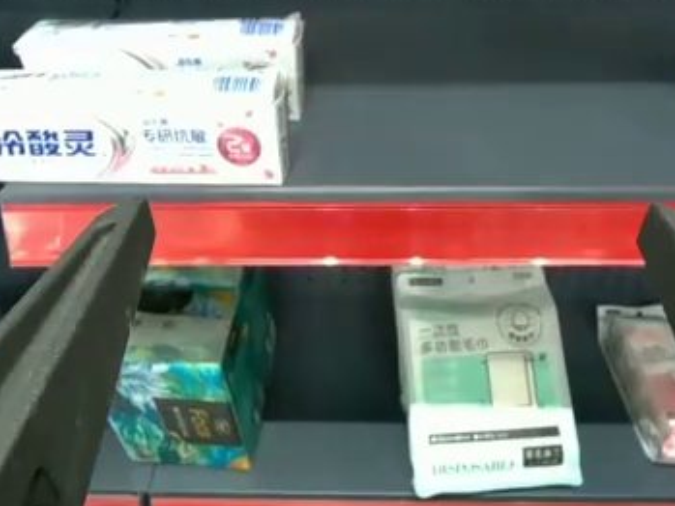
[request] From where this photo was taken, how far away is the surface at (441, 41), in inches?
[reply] about 21.4 inches
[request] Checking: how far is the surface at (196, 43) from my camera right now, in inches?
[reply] about 16.6 inches
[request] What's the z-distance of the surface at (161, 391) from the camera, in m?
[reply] about 0.607 meters
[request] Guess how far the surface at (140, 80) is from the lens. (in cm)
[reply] about 37.6 centimeters
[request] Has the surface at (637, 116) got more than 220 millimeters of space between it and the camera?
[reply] yes
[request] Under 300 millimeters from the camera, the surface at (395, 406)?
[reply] no
